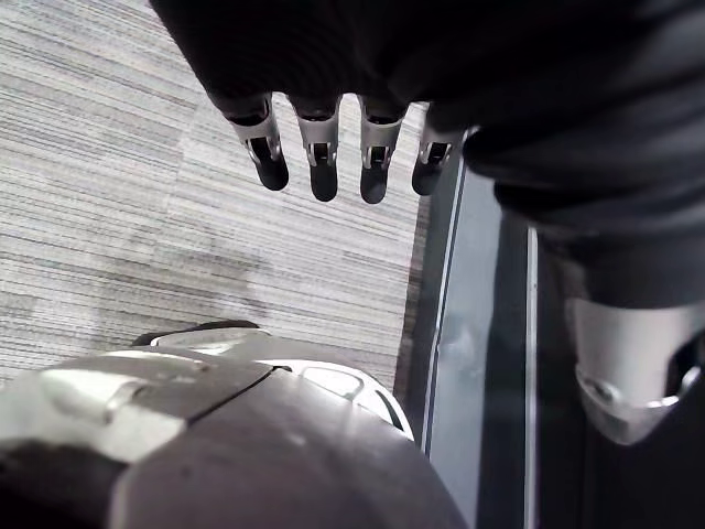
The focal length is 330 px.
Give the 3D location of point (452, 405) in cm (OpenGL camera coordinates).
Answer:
(14.0, -20.3, -52.1)

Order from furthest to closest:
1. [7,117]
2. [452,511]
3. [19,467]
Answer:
[7,117], [452,511], [19,467]

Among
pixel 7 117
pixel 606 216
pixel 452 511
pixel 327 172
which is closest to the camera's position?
pixel 606 216

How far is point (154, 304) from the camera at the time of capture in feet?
1.691

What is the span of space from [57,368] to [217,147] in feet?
1.771

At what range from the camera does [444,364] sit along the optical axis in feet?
1.754

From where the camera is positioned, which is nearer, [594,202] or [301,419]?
[594,202]

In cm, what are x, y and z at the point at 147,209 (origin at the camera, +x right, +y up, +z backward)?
(-33.9, 10.1, -52.6)

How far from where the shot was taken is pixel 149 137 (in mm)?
539

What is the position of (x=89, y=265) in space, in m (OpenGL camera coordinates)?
(-0.400, 0.014, -0.490)

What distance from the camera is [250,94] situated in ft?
0.290

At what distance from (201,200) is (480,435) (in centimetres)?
59.3

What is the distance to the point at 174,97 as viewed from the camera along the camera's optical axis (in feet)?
1.834

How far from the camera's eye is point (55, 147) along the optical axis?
49.0 centimetres

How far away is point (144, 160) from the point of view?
533mm

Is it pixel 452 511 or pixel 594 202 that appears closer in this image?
pixel 594 202

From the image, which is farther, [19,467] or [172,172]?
[172,172]

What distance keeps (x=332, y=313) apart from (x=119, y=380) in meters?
0.500

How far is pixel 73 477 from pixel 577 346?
0.129 meters

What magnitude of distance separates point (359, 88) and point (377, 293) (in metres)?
0.576

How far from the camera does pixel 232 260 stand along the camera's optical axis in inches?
22.25

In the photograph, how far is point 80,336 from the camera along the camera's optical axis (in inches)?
18.78

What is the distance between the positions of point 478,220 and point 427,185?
46.4 cm
